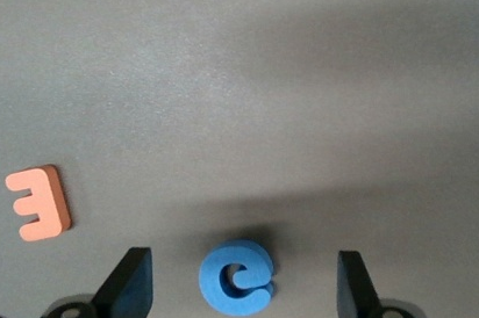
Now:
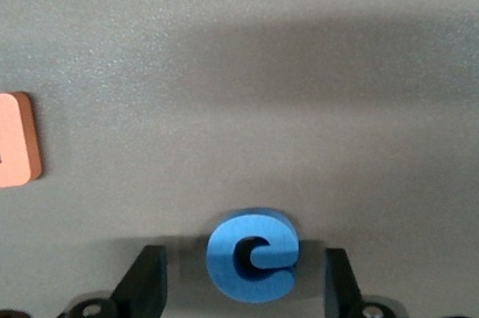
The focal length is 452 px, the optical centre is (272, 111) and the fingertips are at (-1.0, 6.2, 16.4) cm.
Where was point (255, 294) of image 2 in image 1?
[240, 308]
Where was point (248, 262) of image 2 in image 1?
[231, 284]
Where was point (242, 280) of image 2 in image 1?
[228, 297]
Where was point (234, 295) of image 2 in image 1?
[223, 309]
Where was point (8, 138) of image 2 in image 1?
[43, 201]
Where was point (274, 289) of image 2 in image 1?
[255, 304]
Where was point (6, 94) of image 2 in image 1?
[37, 169]
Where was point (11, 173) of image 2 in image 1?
[47, 227]
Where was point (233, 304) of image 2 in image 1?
[226, 317]
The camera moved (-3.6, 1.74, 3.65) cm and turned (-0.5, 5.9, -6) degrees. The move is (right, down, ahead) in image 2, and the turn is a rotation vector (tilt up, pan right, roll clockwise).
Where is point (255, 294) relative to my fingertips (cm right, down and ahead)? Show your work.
In image 1: (240, 308)
Lens distortion: small
Without the rotation = (240, 308) rotated by (0.5, -5.9, 6) degrees = (172, 299)
Disparity in x = 172 - 255 = -83 px
Pixels from centre = 172 - 272 = -100 px
Depth = (focal length * move right - pixels from centre * move ahead) / disparity = (452 * (-3.6) - (-100) * 3.65) / (-83) = (-1627.2 - (-365)) / (-83) = -1262.2 / (-83) = 15.2 cm
Right of the camera = (x - centre x) * depth / focal length = (255 - 272) * 15.2 / 452 = -0.6 cm
Down from the camera = (y - centre y) * depth / focal length = (294 - 111) * 15.2 / 452 = 6.2 cm
From the fingertips = (right, down, depth) - fingertips = (-0.6, 6.2, 15.2) - (-1.0, 6.2, 16.4) = (0.4, 0.0, -1.2) cm
Would closing now pinch that exact spot? yes
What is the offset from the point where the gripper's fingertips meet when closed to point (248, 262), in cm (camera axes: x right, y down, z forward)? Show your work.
In image 1: (231, 284)
Lens distortion: small
Without the rotation = (231, 284) rotated by (0.5, -5.9, 6) degrees = (166, 275)
Disparity in x = 166 - 248 = -82 px
Pixels from centre = 166 - 272 = -106 px
Depth = (focal length * move right - pixels from centre * move ahead) / disparity = (452 * (-3.6) - (-106) * 3.65) / (-82) = (-1627.2 - (-386.9)) / (-82) = -1240.3 / (-82) = 15.1 cm
Right of the camera = (x - centre x) * depth / focal length = (248 - 272) * 15.1 / 452 = -0.8 cm
Down from the camera = (y - centre y) * depth / focal length = (262 - 111) * 15.1 / 452 = 5.0 cm
From the fingertips = (right, down, depth) - fingertips = (-0.8, 5.0, 15.1) - (-1.0, 6.2, 16.4) = (0.2, -1.2, -1.3) cm
Would closing now pinch that exact spot? maybe
